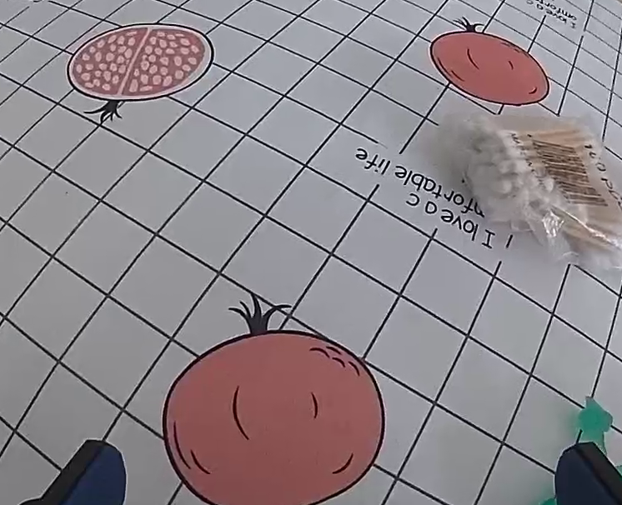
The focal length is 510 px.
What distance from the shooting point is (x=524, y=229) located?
8.13 inches

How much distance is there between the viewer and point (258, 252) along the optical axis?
0.612 feet

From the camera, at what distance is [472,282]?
0.19m

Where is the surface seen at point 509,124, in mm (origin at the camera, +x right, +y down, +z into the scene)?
(78, -53, 191)

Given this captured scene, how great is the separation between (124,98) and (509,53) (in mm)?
210

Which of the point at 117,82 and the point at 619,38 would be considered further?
the point at 619,38

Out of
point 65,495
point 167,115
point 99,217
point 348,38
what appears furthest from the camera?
point 348,38

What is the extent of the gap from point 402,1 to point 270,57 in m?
0.10

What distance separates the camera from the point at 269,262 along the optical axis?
0.607 feet

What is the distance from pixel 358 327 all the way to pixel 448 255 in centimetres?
4.9

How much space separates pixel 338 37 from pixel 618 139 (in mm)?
165

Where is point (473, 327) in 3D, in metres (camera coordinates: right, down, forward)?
(0.060, 0.027, 0.182)

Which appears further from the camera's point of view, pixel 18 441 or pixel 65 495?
pixel 18 441

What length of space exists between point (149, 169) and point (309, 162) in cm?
6.5

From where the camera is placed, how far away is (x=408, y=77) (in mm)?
243

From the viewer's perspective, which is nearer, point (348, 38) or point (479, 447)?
point (479, 447)

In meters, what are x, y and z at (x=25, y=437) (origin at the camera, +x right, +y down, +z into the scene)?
(-0.097, 0.059, 0.144)

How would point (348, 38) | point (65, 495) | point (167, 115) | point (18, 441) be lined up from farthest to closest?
point (348, 38) > point (167, 115) > point (18, 441) > point (65, 495)

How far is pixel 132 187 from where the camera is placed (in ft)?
0.64

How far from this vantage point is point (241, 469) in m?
0.15

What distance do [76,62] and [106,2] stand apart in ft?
0.17

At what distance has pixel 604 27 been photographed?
1.017ft

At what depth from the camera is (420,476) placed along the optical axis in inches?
6.08
